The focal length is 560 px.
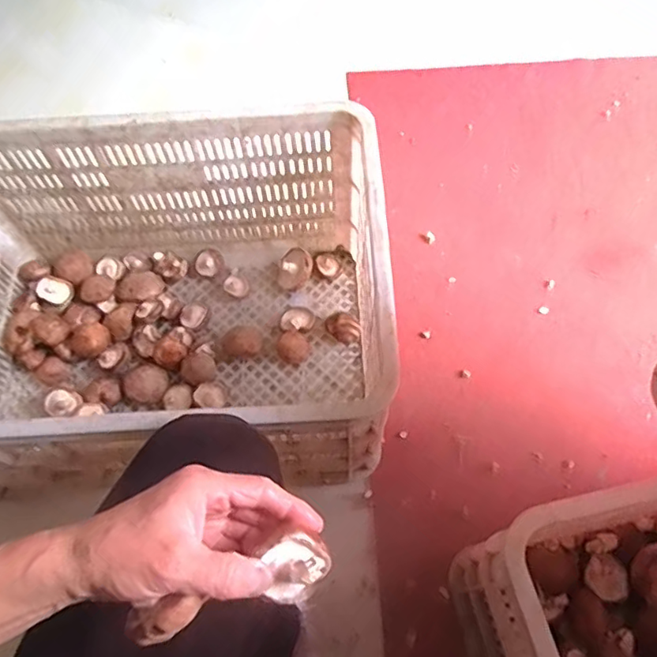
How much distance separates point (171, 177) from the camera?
2.541ft

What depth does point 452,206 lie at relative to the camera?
0.984 metres

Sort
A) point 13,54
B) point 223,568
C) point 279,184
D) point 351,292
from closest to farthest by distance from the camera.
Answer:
point 223,568 < point 279,184 < point 351,292 < point 13,54

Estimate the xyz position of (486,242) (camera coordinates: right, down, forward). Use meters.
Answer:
(0.270, -0.146, 0.952)

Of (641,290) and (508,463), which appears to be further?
(641,290)

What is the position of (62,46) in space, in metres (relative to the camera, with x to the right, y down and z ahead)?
(-0.607, -0.643, 1.274)

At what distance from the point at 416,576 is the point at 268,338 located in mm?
403

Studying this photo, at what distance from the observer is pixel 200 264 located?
90.8 centimetres

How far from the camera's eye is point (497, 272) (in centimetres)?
92.7

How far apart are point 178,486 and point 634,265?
0.843m

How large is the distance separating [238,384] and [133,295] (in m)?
0.222

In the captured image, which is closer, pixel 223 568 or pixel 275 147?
pixel 223 568

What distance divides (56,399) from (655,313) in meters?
0.900

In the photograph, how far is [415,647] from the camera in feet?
2.241

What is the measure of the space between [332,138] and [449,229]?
0.321 meters

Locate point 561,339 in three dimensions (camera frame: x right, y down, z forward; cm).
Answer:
(35.6, 1.7, 85.2)

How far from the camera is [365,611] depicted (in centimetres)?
70.8

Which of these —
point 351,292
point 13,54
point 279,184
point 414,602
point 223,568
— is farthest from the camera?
point 13,54

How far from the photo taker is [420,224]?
3.153 feet

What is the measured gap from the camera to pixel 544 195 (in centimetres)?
99.1

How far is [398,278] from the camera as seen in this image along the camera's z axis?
90.9 cm

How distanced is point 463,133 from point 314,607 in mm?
843

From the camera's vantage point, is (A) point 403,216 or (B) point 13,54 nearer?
(A) point 403,216
